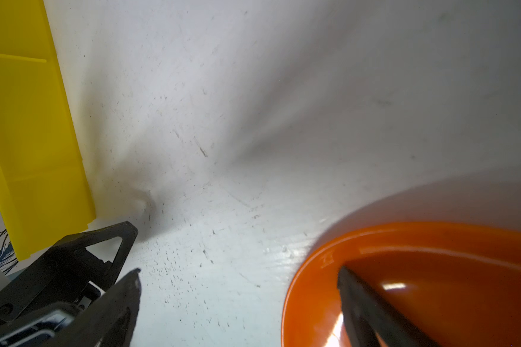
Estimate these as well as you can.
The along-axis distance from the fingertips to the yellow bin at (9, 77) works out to 8 inches.
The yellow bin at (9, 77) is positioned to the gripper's left.
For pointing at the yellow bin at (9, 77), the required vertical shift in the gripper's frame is up.
